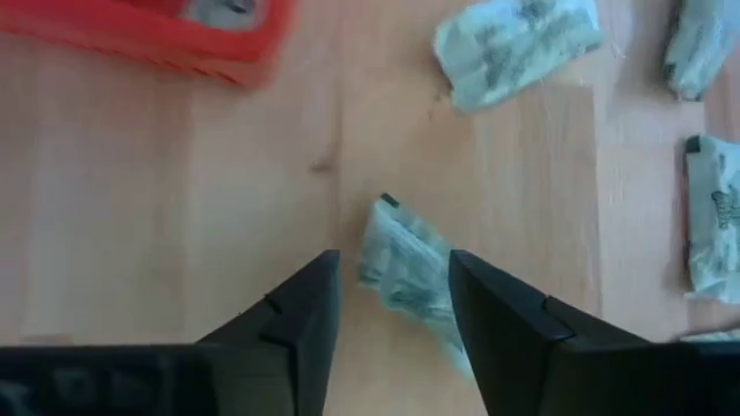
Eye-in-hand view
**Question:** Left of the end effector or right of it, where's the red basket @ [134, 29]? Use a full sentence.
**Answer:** Relative to my fingers, the red basket is on my left.

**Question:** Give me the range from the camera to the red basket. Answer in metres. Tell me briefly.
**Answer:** The depth of the red basket is 0.06 metres.

